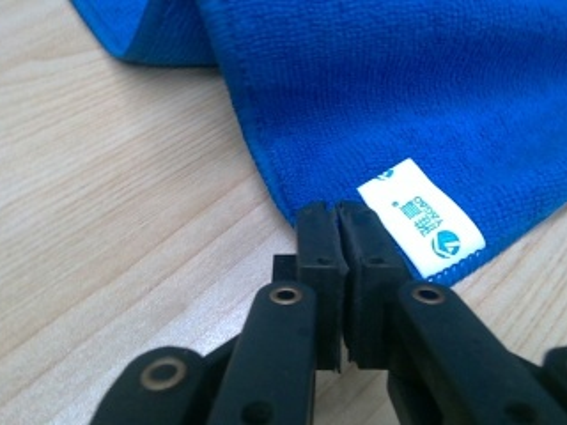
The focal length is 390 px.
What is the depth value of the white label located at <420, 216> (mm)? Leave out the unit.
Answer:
114
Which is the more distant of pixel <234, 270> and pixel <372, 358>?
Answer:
pixel <234, 270>
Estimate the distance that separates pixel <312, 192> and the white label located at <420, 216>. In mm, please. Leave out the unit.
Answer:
34
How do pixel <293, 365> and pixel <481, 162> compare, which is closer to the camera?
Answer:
pixel <293, 365>
